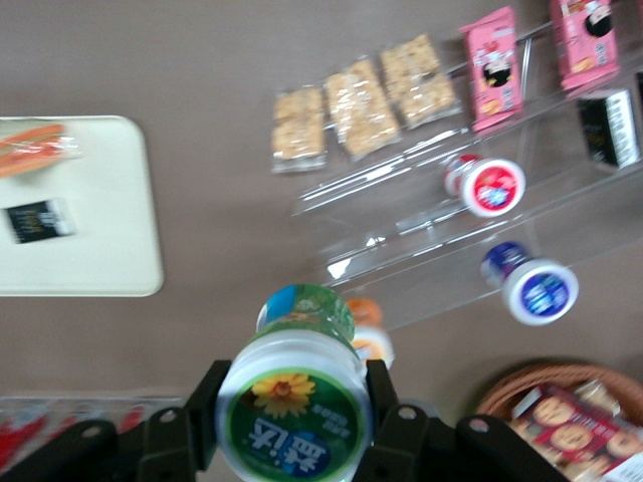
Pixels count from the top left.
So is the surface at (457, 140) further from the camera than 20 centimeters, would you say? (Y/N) Y
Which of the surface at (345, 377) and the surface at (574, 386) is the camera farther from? the surface at (574, 386)
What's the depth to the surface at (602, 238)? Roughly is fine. about 55 centimeters
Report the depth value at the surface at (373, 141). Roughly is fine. about 47 centimeters
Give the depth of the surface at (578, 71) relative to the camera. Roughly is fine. about 44 centimeters
